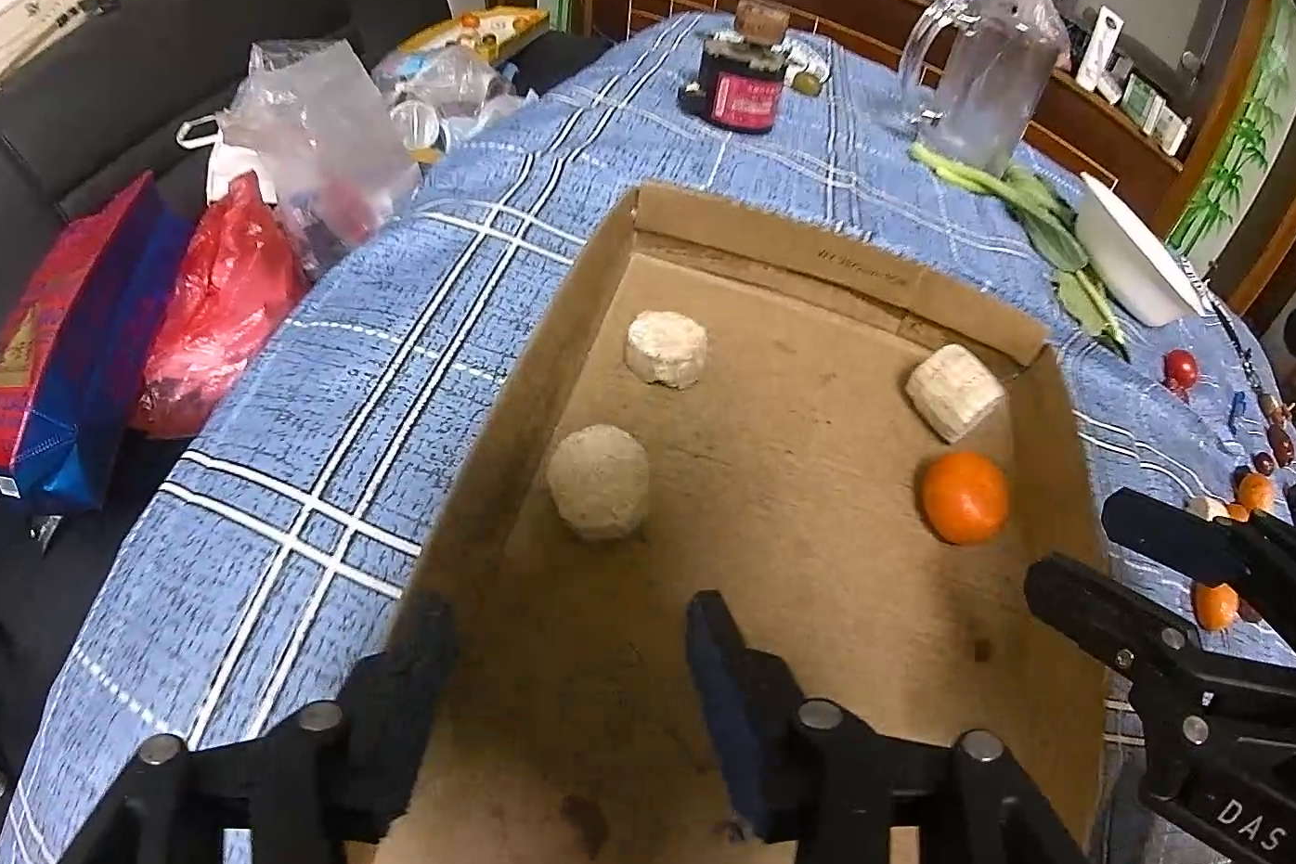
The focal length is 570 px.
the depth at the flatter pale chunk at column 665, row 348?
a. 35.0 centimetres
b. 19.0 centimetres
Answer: b
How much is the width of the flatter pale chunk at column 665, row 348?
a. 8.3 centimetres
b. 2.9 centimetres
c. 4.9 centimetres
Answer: b
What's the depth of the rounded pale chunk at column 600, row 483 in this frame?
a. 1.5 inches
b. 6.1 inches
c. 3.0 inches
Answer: b
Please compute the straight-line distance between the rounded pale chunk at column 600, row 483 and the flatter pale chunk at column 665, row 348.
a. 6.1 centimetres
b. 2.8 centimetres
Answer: a
